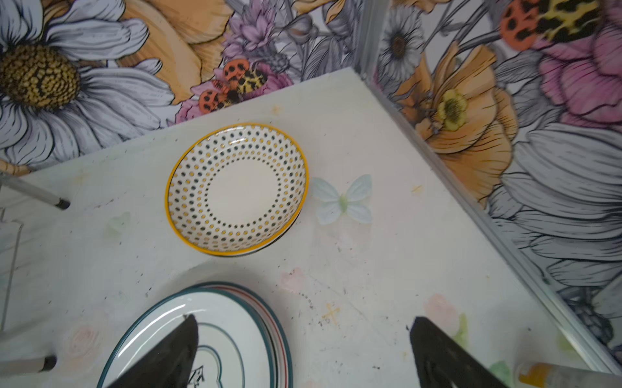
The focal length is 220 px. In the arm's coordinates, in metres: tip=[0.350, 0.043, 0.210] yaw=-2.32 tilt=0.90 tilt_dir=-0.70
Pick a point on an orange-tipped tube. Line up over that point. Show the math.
Orange-tipped tube: pixel (551, 374)
Going straight down, the gripper lands at: (312, 319)
Gap right in the picture ≈ 0.243 m
Gap up in the picture ≈ -0.047 m
Picture right, in the arm's axes = (cos(yaw), sin(yaw)) = (cos(-2.32), sin(-2.32)) = (-0.681, -0.732)
Picture up, in the arm's axes = (-sin(yaw), cos(yaw)) = (0.732, -0.681)
Move = gap right × picture right + gap up × picture up = 0.243 × (-0.681, -0.732) + (-0.047) × (0.732, -0.681) = (-0.200, -0.146) m
New position = tip + move = (0.350, 0.043) + (-0.200, -0.146) = (0.150, -0.103) m
Length of the move = √((-0.200)² + (-0.146)²) = 0.248 m
Lined up before moving (within 0.02 m)? 0.248 ≥ 0.02, so no
